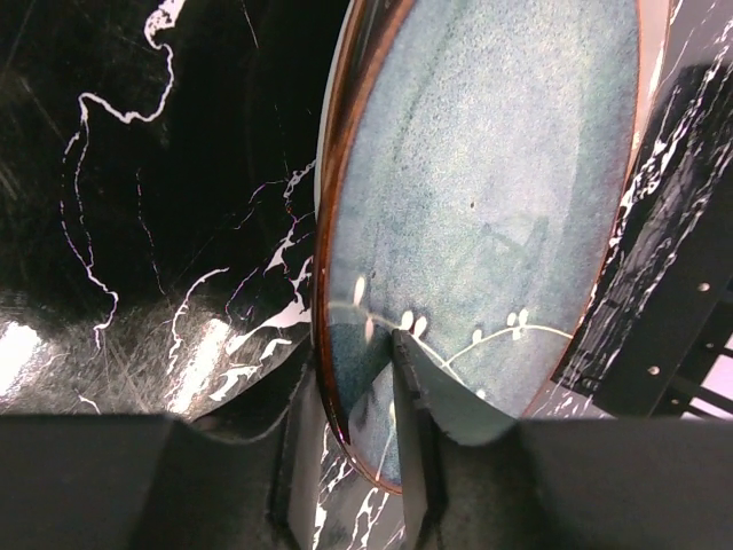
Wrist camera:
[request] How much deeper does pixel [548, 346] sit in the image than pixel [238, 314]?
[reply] Behind pixel [238, 314], at a greater camera distance, sits pixel [548, 346], by 7.8 centimetres.
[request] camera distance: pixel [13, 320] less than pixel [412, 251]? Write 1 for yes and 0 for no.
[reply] 1
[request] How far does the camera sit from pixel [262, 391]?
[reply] Relative to the camera, pixel [262, 391] sits at a depth of 8.9 centimetres.
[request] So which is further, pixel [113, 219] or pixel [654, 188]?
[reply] As for pixel [113, 219] and pixel [654, 188], the farther away is pixel [654, 188].
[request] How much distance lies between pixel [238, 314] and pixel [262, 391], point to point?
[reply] The real-world distance between pixel [238, 314] and pixel [262, 391] is approximately 7.3 centimetres.
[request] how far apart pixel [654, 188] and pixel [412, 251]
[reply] Pixel [654, 188] and pixel [412, 251] sit about 35.3 centimetres from each other.
